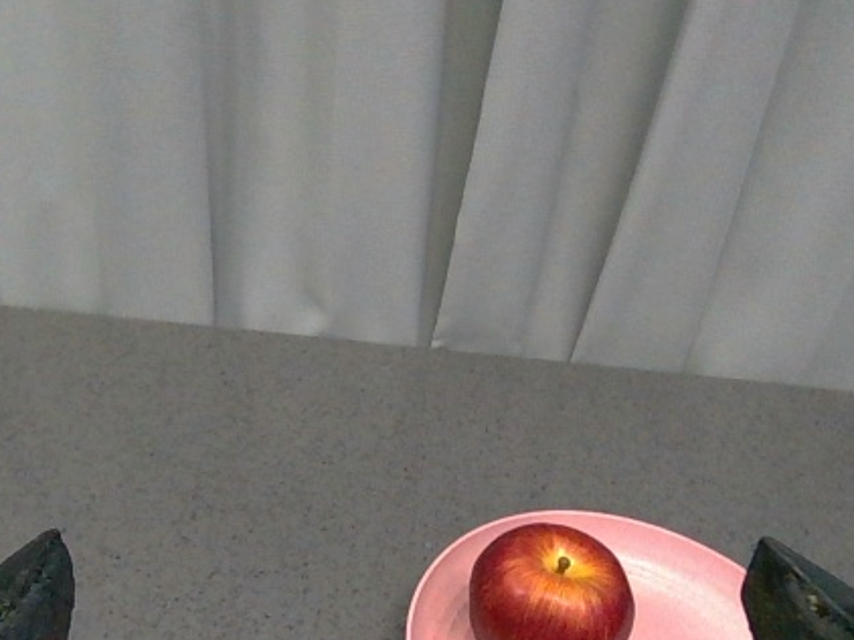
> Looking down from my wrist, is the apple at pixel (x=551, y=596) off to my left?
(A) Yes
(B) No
(B)
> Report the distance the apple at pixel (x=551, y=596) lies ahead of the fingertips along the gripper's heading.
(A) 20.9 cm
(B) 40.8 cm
(A)
